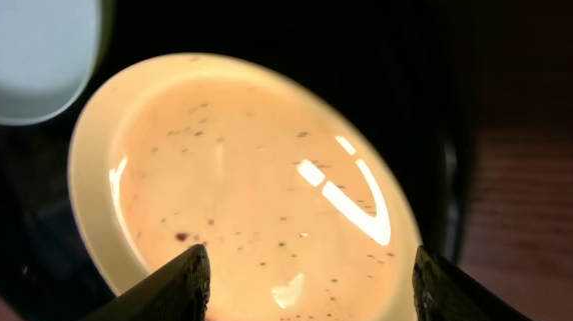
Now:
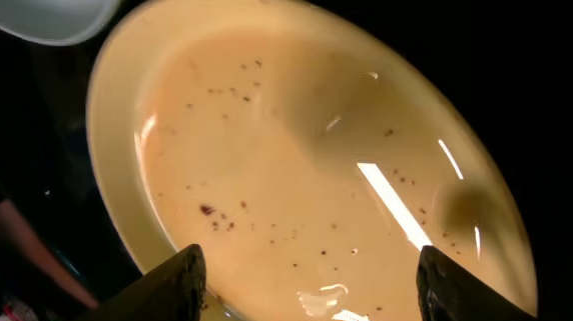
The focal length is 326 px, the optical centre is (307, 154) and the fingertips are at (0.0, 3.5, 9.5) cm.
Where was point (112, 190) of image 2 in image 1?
[96, 240]
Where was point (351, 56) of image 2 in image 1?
[262, 86]
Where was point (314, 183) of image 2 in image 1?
[261, 190]
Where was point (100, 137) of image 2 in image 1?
[81, 190]
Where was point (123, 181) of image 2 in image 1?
[105, 230]
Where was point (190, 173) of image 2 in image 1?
[163, 207]
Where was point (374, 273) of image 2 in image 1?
[323, 253]
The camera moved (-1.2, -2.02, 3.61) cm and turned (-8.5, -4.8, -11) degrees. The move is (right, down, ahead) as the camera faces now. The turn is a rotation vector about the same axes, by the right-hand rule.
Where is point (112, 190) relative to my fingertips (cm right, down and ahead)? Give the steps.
Same point in image 1: (96, 240)
Lens distortion: small
Corrected for the turn = (96, 240) rotated by (8.5, 4.8, 11) degrees = (129, 151)
Shift in y = 151 - 190 = -39 px
Pixels from centre = 151 - 154 = -3 px
Depth = (focal length * move down - pixels from centre * move ahead) / shift = (326 * (-2.02) - (-3) * 3.61) / (-39) = (-658.52 - (-10.83)) / (-39) = -647.69 / (-39) = 16.6 cm
Right of the camera = (x - centre x) * depth / focal length = (112 - 307) * 16.6 / 326 = -9.9 cm
Down from the camera = (y - centre y) * depth / focal length = (190 - 154) * 16.6 / 326 = 1.8 cm
Offset = (right, down, depth) - fingertips = (-9.9, 1.8, 16.6) - (0.0, 3.5, 9.5) = (-9.9, -1.7, 7.1) cm
Would closing now pinch that exact spot? no
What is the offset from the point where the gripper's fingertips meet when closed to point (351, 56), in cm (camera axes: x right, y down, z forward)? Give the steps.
Same point in image 1: (262, 86)
Lens distortion: small
Corrected for the turn = (262, 86) rotated by (8.5, 4.8, 11) degrees = (307, 29)
Shift in x = 307 - 351 = -44 px
Pixels from centre = 307 - 307 = 0 px
Depth = (focal length * move right - pixels from centre * move ahead) / shift = (326 * (-1.2) - 0 * 3.61) / (-44) = (-391.2 - 0) / (-44) = -391.2 / (-44) = 8.9 cm
Right of the camera = (x - centre x) * depth / focal length = (351 - 307) * 8.9 / 326 = 1.2 cm
Down from the camera = (y - centre y) * depth / focal length = (56 - 154) * 8.9 / 326 = -2.7 cm
Offset = (right, down, depth) - fingertips = (1.2, -2.7, 8.9) - (0.0, 3.5, 9.5) = (1.2, -6.2, -0.6) cm
Would closing now pinch that exact spot? no
